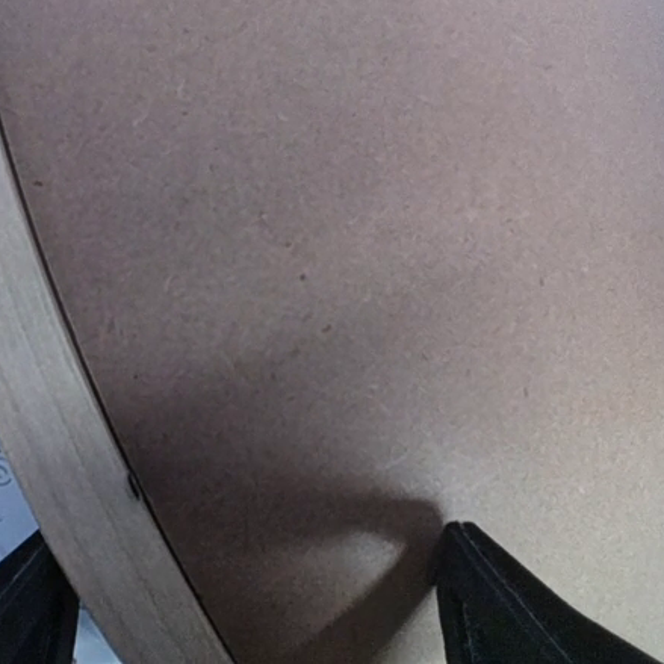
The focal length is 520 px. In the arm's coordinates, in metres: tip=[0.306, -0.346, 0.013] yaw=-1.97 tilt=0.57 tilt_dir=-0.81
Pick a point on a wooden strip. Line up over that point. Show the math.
Wooden strip: pixel (102, 534)
Spot straight below the gripper: (259, 554)
Error right in the image ~ -0.029 m
Error up in the image ~ 0.012 m
Image right, in the arm's axes = (cos(yaw), sin(yaw)) = (cos(-1.97), sin(-1.97)) = (-0.389, -0.921)
Image up, in the arm's axes = (-sin(yaw), cos(yaw)) = (0.921, -0.389)
Move = error right * image right + error up * image up = -0.029 * (-0.389, -0.921) + 0.012 * (0.921, -0.389) = (0.022, 0.022) m
Target = tip + move = (0.306, -0.346) + (0.022, 0.022) = (0.328, -0.324) m
Distance to move = sqrt(0.022**2 + 0.022**2) = 0.031 m
Lined up to begin with (within 0.02 m)? 0.031 >= 0.02, so no
